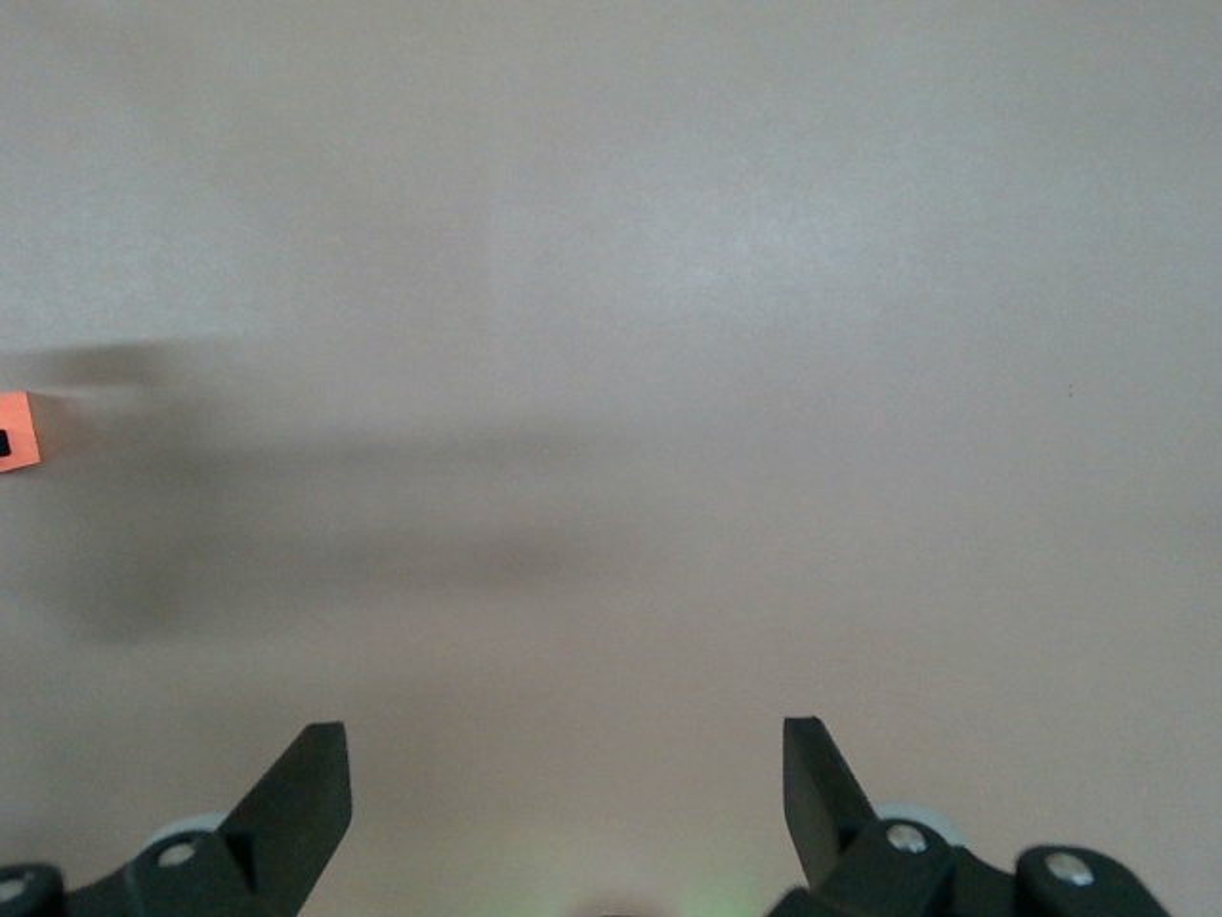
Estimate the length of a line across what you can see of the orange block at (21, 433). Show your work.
True span ≈ 6.3 cm
Edges: (21, 392), (21, 469)
Span in the image = 469 - 392 = 77 px
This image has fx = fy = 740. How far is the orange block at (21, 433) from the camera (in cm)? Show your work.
Depth = focal length × true span / span in the image = 740 × 6.3 / 77 = 60.5 cm
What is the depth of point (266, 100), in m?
0.562
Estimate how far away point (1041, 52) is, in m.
0.544
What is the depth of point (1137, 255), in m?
0.570
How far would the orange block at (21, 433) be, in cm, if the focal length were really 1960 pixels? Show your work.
Depth = focal length × true span / span in the image = 1960 × 6.3 / 77 = 160.4 cm
